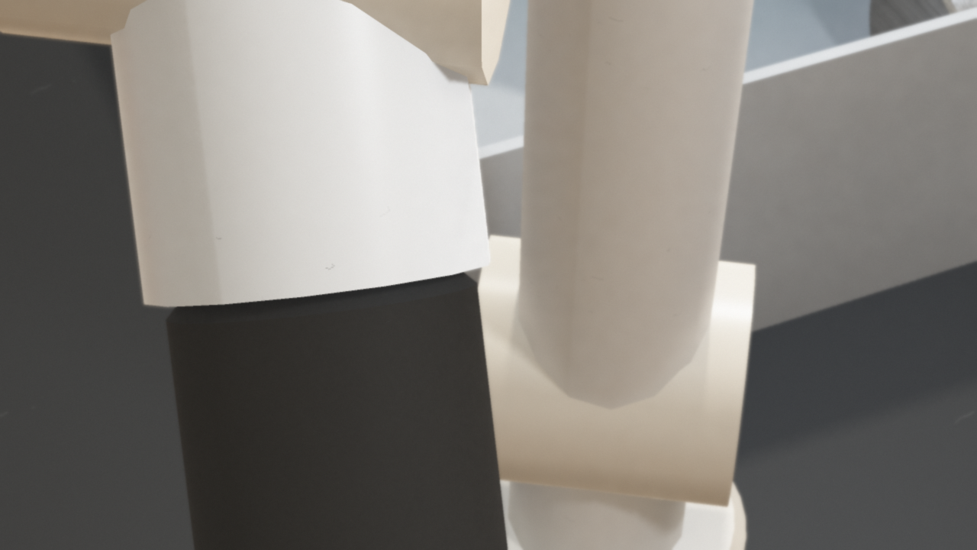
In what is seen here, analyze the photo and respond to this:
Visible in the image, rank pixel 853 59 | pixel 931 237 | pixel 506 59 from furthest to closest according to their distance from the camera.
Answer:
pixel 506 59, pixel 931 237, pixel 853 59

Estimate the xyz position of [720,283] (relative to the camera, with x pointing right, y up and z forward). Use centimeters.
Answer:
(6.5, -0.2, 74.1)

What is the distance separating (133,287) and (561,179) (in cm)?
29.7

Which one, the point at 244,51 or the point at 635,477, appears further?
the point at 635,477

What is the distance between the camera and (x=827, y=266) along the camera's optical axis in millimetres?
902

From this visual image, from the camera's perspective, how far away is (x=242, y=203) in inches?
15.10

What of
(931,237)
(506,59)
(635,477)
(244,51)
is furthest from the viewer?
(506,59)

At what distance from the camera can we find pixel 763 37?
1.013 meters

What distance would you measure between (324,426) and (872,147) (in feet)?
1.666

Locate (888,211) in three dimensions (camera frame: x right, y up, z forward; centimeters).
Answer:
(13.5, 2.2, 89.5)

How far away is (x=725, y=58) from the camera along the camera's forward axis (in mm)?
621

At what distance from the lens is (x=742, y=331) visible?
72.9 centimetres

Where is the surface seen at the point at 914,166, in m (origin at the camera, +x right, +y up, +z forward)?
(0.143, 0.036, 0.885)

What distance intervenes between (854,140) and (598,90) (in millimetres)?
258

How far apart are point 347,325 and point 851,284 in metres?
0.549

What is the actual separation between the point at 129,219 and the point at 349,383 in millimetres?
564

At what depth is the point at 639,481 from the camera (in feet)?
2.439

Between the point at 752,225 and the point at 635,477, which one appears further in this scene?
the point at 752,225

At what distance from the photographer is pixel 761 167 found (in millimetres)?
851

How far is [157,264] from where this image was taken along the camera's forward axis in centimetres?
39.5

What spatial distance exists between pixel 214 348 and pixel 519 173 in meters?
0.418

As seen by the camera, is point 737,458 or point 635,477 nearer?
point 635,477

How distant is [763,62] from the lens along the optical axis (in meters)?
1.003
